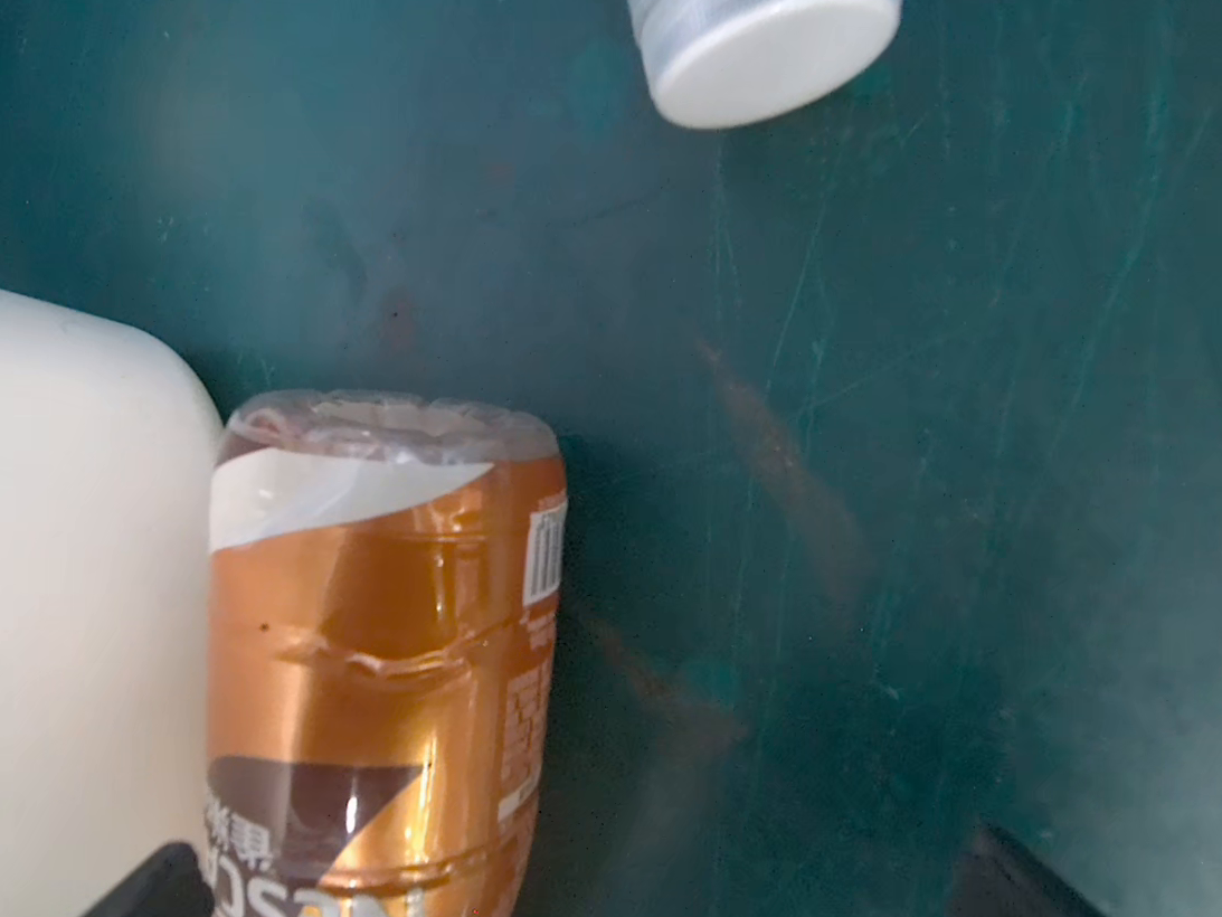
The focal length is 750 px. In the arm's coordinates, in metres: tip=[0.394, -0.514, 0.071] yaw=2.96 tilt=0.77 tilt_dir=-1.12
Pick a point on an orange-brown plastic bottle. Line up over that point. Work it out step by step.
Orange-brown plastic bottle: at (373, 721)
Spot straight below the gripper: (700, 759)
Offset right in the picture ≈ -0.030 m
Offset up in the picture ≈ 0.014 m
Picture right, in the arm's axes = (cos(yaw), sin(yaw)) = (cos(2.96), sin(2.96)) = (-0.984, 0.181)
Picture up, in the arm's axes = (-sin(yaw), cos(yaw)) = (-0.181, -0.984)
Move = offset right × picture right + offset up × picture up = -0.030 × (-0.984, 0.181) + 0.014 × (-0.181, -0.984) = (0.027, -0.019) m
Target = tip + move = (0.394, -0.514) + (0.027, -0.019) = (0.421, -0.533) m
Distance to move = √(0.027² + (-0.019)²) = 0.033 m
Lined up before the move (within 0.02 m)? 0.033 ≥ 0.02, so no
